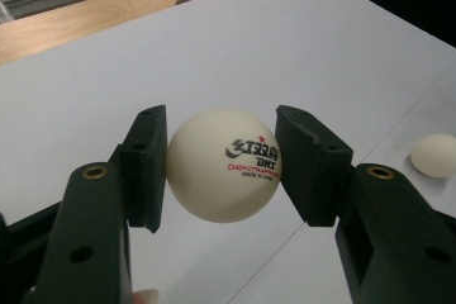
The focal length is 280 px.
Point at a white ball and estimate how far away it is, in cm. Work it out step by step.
Position in the image: (440, 155)
Edge pixels: (440, 134), (440, 176)
Apparent size = 176 − 134 = 42 px
True size ≈ 3.8 cm
Depth = focal length × true size / apparent size = 280 × 3.8 / 42 = 25.3 cm
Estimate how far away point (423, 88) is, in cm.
34.4
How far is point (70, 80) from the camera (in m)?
0.27
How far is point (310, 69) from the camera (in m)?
0.33
